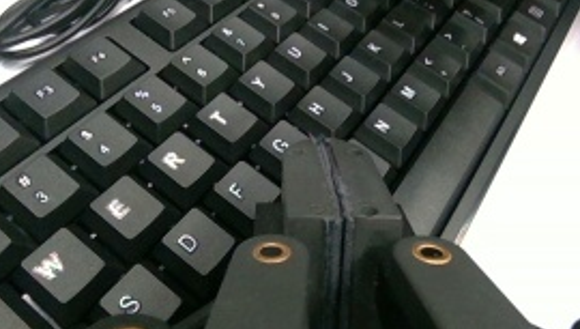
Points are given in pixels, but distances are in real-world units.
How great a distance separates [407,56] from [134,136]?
100 mm

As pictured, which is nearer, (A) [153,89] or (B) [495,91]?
(A) [153,89]

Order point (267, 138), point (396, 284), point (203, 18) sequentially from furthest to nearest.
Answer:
point (203, 18) > point (267, 138) > point (396, 284)

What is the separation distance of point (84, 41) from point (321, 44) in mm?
77

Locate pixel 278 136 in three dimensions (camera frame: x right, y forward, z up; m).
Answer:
(-0.003, 0.135, 0.008)

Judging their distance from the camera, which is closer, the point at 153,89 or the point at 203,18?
the point at 153,89

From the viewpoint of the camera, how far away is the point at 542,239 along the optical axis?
0.506 ft

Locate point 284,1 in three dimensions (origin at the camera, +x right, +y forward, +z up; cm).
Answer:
(-0.2, 17.2, 6.1)

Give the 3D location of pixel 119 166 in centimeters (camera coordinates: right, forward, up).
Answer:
(-4.5, 12.1, 0.0)

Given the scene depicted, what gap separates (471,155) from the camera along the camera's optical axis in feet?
0.485

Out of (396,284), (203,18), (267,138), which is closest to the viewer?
(396,284)

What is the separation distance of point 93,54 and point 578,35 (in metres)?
0.215

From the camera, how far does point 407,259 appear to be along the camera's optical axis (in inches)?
2.48

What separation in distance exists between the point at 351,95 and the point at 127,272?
8.5 cm

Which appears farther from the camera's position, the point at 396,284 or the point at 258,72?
the point at 258,72

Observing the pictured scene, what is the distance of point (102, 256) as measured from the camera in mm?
108

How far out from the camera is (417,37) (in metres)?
0.173

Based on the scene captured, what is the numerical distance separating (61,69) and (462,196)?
0.127 metres

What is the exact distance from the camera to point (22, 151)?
0.390ft

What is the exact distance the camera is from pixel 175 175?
12.2 cm

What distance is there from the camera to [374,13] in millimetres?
176

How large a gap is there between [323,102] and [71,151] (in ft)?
0.242

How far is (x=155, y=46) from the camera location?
0.484 feet
